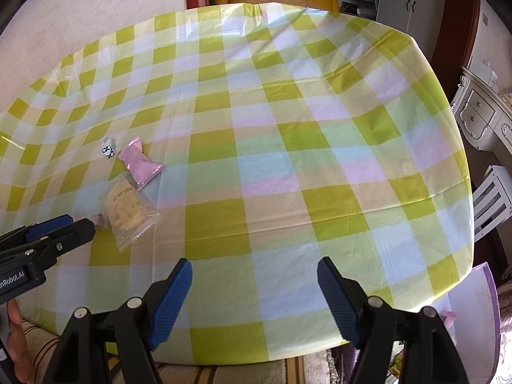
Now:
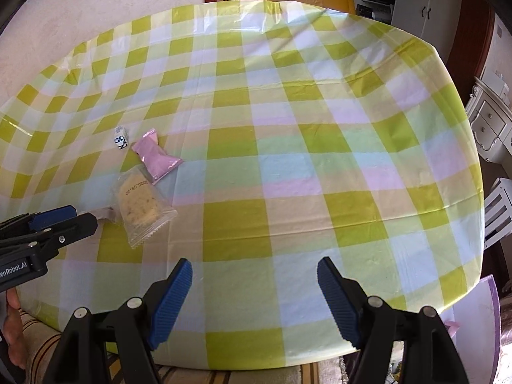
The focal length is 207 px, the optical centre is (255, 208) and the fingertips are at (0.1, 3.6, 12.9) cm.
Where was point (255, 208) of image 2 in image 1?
[234, 208]
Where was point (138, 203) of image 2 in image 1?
[124, 208]
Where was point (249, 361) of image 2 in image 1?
[233, 356]
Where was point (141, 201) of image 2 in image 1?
[127, 207]
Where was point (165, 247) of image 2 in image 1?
[151, 248]
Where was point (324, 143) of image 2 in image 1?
[302, 141]
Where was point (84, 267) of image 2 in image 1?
[78, 272]
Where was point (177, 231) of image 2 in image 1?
[161, 233]
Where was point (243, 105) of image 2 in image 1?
[224, 109]
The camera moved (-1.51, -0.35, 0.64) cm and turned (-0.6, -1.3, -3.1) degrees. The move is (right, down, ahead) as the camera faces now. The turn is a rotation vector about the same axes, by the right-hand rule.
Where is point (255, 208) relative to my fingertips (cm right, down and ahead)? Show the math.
Same point in image 1: (234, 208)
Lens distortion: small
Without the rotation = (234, 208) rotated by (0.6, 1.3, 3.1) degrees = (239, 205)
Disparity in x = 239 − 255 = -16 px
Pixels from centre = 239 − 255 = -16 px
Depth = (focal length × move right − pixels from centre × move ahead) / disparity = (207 × (-1.51) − (-16) × 0.64) / (-16) = (-312.57 − (-10.24)) / (-16) = -302.33 / (-16) = 18.9 cm
Right of the camera = (x − centre x) × depth / focal length = (255 − 255) × 18.9 / 207 = 0.0 cm
Down from the camera = (y − centre y) × depth / focal length = (208 − 208) × 18.9 / 207 = 0.0 cm
From the fingertips = (right, down, depth) − fingertips = (0.0, 0.0, 18.9) − (0.1, 3.6, 12.9) = (-0.1, -3.6, 6.0) cm
If I closed now, would that point be between the fingertips? no
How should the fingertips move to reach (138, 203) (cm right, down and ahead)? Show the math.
Same point in image 1: (124, 208)
Lens distortion: too large to triangulate
Estimated depth ≈ 17.1 cm
Right of the camera ≈ -10.9 cm
Down from the camera ≈ -0.5 cm
From the fingertips = (right, down, depth) − fingertips = (-10.9, -0.5, 17.1) − (0.1, 3.6, 12.9) = (-11.0, -4.1, 4.2) cm
If I closed now, would that point be between the fingertips? no
